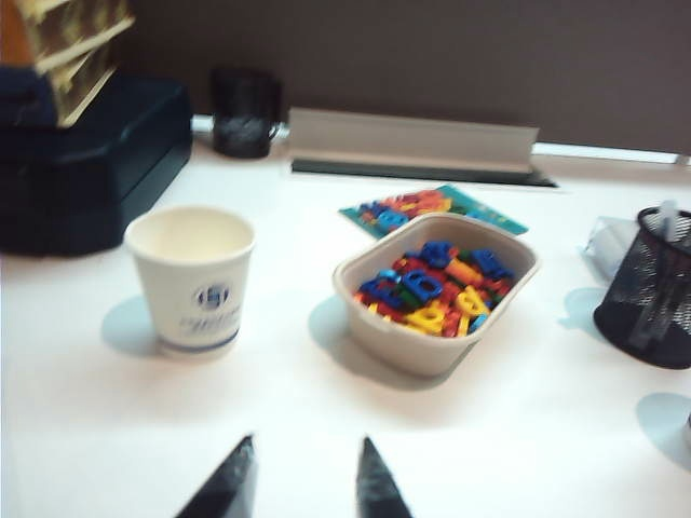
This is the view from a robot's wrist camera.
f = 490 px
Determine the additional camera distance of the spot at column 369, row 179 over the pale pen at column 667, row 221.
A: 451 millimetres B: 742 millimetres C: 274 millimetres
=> C
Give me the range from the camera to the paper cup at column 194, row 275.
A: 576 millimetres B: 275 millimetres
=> B
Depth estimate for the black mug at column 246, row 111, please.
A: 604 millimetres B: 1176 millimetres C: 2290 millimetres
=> A
